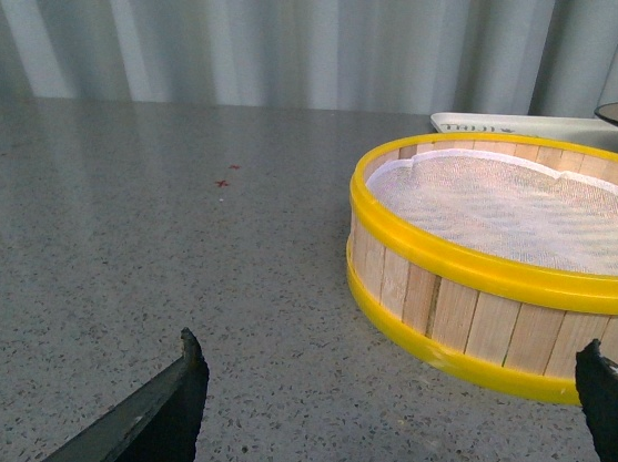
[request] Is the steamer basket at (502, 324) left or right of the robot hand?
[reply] right
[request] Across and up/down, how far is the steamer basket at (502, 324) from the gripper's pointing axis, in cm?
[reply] right by 5.8 cm, down by 4.6 cm
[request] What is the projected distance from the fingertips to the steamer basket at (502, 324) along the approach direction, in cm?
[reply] ~7.7 cm
